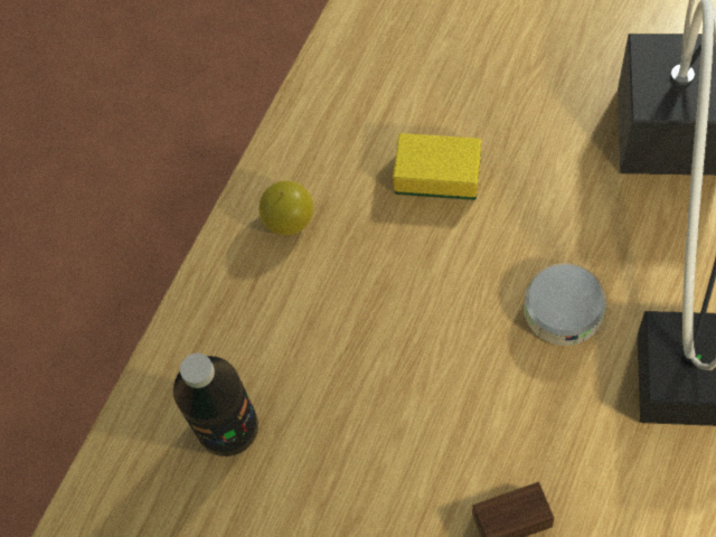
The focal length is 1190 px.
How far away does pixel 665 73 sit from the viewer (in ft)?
4.201

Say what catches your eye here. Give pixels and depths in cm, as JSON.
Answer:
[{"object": "can", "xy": [564, 304], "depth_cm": 124.9}, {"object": "block", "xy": [514, 514], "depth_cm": 115.3}, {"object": "sponge", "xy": [436, 166], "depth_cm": 133.5}, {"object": "bottle", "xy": [215, 404], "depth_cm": 113.1}]

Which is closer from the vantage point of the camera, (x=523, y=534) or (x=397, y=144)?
(x=523, y=534)

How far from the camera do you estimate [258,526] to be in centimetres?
120.5

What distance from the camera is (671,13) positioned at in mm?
1448

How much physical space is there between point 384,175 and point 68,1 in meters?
1.587

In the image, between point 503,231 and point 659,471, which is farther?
point 503,231

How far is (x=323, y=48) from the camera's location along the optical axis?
1.468 m

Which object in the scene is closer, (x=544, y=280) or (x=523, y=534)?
(x=523, y=534)

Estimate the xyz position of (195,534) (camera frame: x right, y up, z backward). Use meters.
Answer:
(-0.166, -0.270, -1.207)

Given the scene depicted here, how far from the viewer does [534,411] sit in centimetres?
123.6

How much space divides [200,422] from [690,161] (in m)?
0.611

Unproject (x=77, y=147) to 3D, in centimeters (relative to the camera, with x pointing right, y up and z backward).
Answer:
(-59.8, 25.9, -253.3)

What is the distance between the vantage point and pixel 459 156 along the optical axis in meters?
1.339

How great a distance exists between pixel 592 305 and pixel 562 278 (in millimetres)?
44

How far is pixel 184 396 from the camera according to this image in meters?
1.133

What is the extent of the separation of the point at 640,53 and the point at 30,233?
4.996 ft

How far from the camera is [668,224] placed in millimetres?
1320
